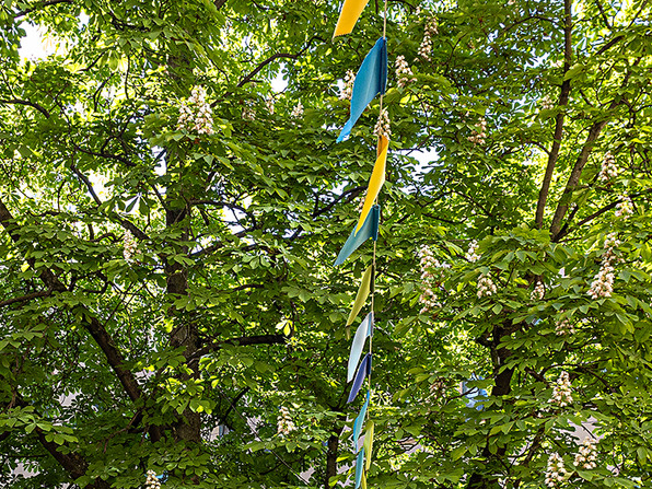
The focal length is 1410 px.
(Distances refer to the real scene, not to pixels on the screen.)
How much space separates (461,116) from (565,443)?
132 inches

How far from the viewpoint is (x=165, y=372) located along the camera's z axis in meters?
12.0

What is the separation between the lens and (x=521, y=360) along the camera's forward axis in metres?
10.7

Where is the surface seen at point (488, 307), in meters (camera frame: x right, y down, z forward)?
(1.19, 0.47, 10.38)

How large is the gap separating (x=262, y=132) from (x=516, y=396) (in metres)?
3.22

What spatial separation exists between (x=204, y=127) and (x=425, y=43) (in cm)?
243

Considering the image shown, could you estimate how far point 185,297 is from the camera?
1152 cm

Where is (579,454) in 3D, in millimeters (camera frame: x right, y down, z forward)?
(1900, 1577, 10552)

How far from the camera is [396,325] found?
34.7ft

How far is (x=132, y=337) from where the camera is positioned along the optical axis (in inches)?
573

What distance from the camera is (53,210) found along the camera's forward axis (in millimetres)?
13401

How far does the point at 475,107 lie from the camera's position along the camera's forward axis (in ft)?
39.0

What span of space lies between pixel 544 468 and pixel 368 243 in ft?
7.54

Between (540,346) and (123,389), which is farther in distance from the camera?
(123,389)

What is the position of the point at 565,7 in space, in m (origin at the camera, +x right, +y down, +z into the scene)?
(2.07, -2.05, 12.43)

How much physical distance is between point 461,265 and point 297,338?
2.31m

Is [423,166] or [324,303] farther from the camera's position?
[423,166]

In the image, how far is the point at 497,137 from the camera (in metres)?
12.6

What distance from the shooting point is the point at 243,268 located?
11476 millimetres

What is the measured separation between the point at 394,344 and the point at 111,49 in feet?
12.2
